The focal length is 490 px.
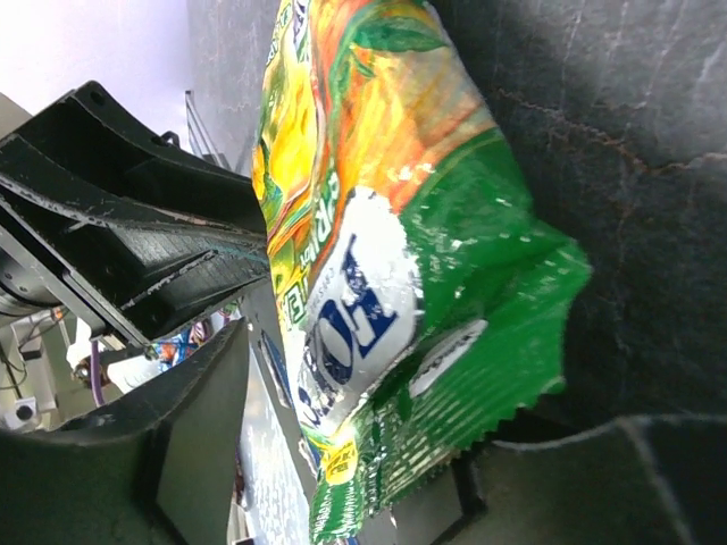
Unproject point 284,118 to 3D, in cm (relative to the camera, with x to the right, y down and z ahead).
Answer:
(-2.5, -4.9, 15.4)

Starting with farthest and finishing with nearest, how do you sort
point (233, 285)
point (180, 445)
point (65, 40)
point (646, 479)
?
point (65, 40) → point (233, 285) → point (180, 445) → point (646, 479)

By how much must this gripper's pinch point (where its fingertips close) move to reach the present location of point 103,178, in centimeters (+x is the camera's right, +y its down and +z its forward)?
(-9.8, -5.9, 5.7)

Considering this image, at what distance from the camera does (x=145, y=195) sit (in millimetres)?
213

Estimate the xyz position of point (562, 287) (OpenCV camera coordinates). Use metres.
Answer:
(0.028, 0.002, 0.072)

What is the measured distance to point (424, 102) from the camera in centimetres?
8.5

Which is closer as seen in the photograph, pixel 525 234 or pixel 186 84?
pixel 525 234

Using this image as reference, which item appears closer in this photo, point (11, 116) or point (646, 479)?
point (646, 479)

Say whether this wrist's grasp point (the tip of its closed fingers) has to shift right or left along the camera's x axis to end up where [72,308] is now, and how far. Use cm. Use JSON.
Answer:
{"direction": "left", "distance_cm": 11.4}

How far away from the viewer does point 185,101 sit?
2.284 ft

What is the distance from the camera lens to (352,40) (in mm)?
100

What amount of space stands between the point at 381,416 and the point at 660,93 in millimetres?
68

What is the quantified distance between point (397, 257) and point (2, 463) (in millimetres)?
61

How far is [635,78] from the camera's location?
0.266 feet

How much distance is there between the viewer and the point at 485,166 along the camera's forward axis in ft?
0.258

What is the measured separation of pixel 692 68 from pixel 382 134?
45 mm

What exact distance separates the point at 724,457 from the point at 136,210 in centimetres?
18.5

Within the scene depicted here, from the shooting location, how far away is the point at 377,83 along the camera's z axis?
0.092 metres

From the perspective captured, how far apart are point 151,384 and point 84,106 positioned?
0.165 meters

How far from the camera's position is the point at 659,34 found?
0.077 meters

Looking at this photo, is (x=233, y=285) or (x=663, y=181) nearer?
(x=663, y=181)

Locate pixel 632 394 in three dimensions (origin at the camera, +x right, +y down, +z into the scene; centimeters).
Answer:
(4.6, 2.1, 9.0)

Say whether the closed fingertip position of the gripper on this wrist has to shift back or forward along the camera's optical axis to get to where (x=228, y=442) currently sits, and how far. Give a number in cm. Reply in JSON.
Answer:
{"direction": "back", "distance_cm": 5.3}

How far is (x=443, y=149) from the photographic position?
8.0 cm

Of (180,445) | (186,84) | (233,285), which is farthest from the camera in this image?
(186,84)

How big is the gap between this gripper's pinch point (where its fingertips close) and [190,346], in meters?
0.687

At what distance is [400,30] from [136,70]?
0.674 metres
